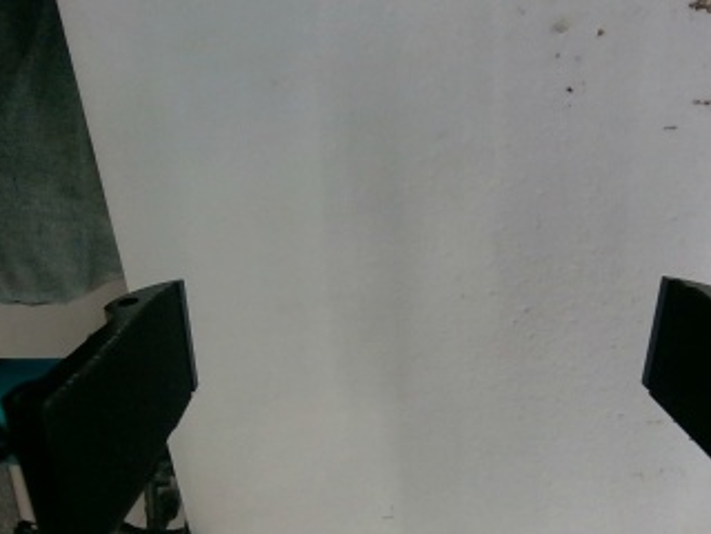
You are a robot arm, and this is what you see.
- How much distance separates the camera from point (103,41) (cm)?
= 18.4
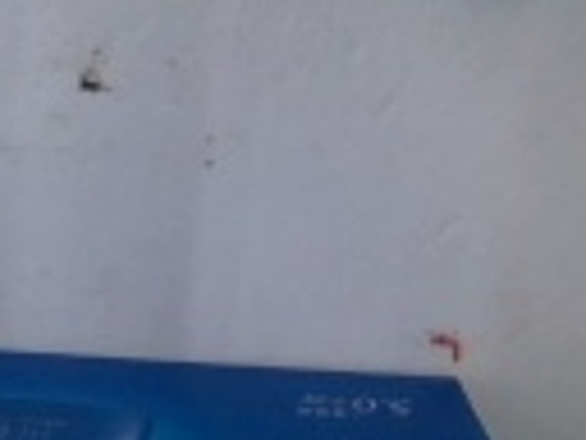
- How much distance separates the camera from point (551,401) (cm)?
= 31.9
